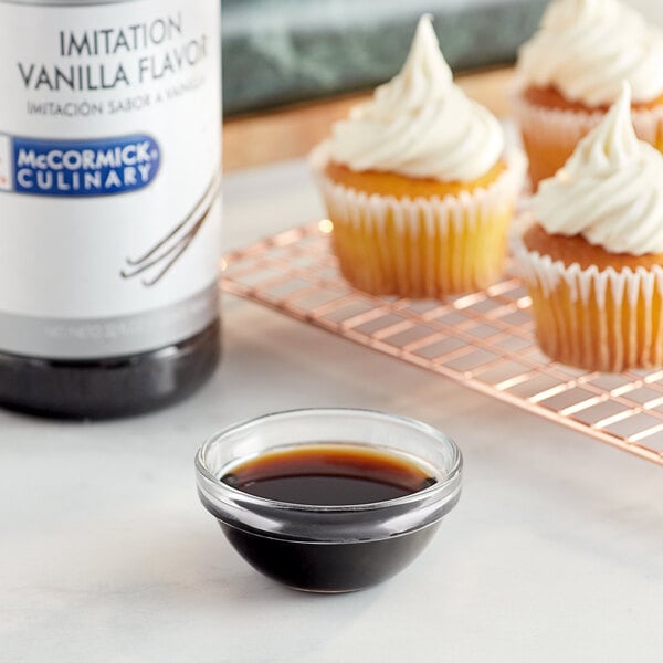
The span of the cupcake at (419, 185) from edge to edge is 0.064m.
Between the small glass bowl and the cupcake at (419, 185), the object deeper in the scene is the cupcake.
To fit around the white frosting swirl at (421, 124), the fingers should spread 0.051m.
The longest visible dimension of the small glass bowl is 0.065m.
